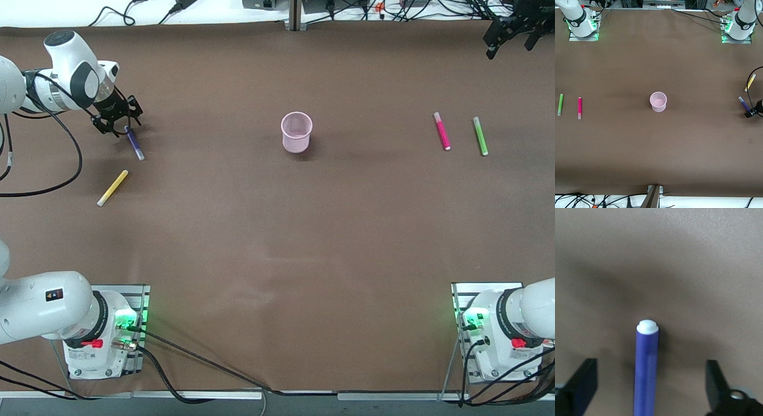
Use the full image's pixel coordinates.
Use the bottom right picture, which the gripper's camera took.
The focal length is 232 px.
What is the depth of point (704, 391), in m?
0.18
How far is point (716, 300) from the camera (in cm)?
15.9
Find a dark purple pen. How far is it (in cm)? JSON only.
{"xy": [646, 371], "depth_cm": 15.7}
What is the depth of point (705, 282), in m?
0.16
